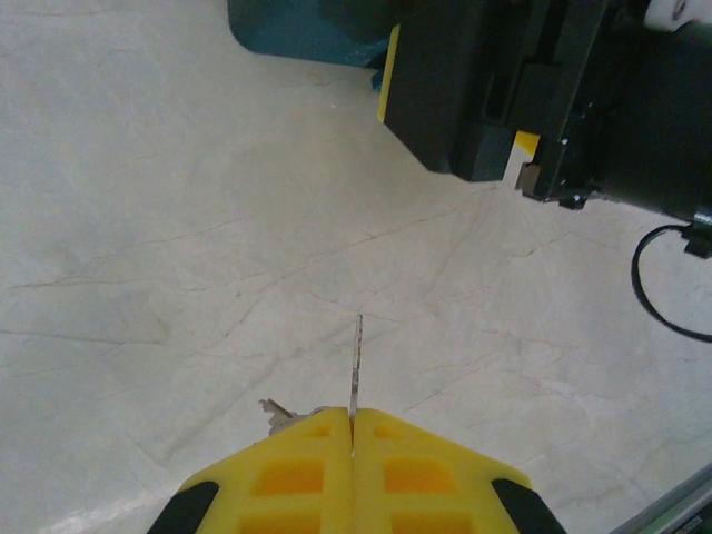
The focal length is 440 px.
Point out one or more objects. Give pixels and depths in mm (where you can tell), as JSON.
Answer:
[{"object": "padlock", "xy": [306, 27], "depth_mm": 167}, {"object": "black cable", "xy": [636, 277]}, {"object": "key", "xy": [356, 361]}]

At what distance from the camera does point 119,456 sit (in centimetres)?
17.5

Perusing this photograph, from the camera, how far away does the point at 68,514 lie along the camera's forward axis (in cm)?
16.7

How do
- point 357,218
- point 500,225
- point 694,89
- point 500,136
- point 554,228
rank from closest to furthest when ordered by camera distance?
point 694,89
point 500,136
point 357,218
point 500,225
point 554,228

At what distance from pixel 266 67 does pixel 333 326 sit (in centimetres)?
12.7

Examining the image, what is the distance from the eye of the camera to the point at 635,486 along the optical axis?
36.8 centimetres

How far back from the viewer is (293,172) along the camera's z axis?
208 mm

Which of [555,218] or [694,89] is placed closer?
[694,89]

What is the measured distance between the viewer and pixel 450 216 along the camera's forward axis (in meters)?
0.256

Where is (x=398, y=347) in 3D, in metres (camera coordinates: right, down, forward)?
(0.027, 0.044, 0.241)

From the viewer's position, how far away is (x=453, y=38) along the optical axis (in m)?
0.138

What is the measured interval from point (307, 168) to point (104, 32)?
9.7 cm

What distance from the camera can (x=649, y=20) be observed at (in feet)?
0.398

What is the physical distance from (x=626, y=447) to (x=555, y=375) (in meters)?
0.121

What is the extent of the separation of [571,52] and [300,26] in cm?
9.9

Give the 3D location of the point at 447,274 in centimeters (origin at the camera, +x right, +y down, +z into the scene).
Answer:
(5.8, 0.3, 25.7)

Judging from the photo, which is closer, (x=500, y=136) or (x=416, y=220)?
(x=500, y=136)

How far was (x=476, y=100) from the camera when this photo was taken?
14.1 cm
